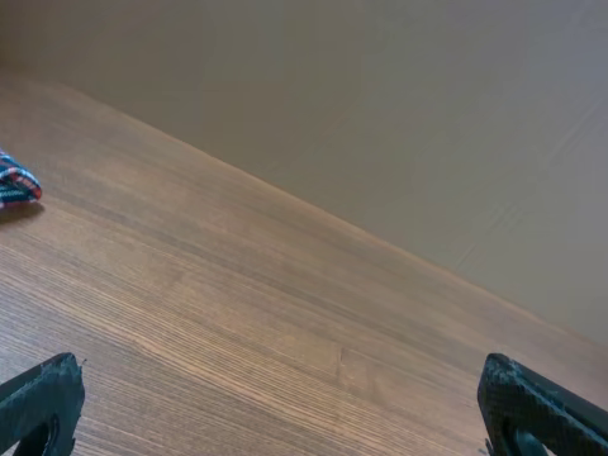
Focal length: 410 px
Give me the range from the camera to pixel (x=342, y=69). Tell me briefly. -> The depth of pixel (x=342, y=69) is 542 mm.
Which is the closer of the two, pixel (x=150, y=346) or pixel (x=158, y=224)? Tell me briefly. -> Out of pixel (x=150, y=346) and pixel (x=158, y=224), closest to the camera is pixel (x=150, y=346).
Which is closer to the camera if you compare pixel (x=356, y=24) and pixel (x=408, y=367)? Tell me briefly. -> Looking at pixel (x=356, y=24) and pixel (x=408, y=367), the camera sits closer to pixel (x=408, y=367).
How far back from the lens is pixel (x=451, y=162)? Tell me briefly. -> Relative to the camera, pixel (x=451, y=162) sits at a depth of 579 mm.
does the camera sit more than 700 mm from pixel (x=219, y=288) -> no
